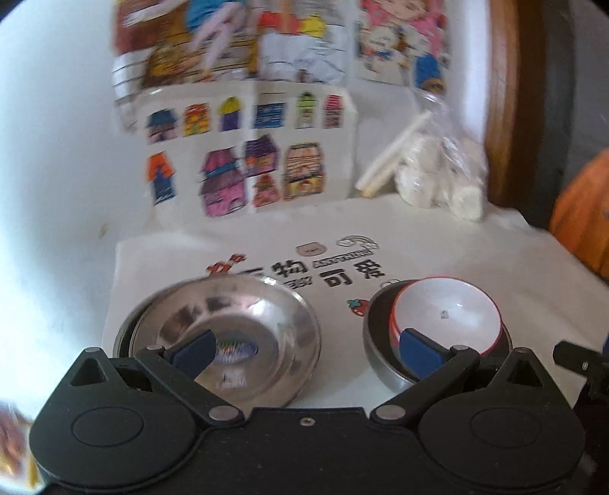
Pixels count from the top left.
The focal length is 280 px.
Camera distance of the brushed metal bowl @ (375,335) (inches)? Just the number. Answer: 7.6
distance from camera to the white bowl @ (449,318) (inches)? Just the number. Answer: 8.2
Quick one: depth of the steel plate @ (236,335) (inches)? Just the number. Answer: 9.5
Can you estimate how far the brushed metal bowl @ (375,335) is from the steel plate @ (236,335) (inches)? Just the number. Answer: 4.8
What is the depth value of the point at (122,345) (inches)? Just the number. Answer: 7.5
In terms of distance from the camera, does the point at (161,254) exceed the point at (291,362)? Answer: Yep.
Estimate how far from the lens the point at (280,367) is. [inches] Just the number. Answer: 8.3
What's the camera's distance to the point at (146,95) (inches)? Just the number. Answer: 12.1
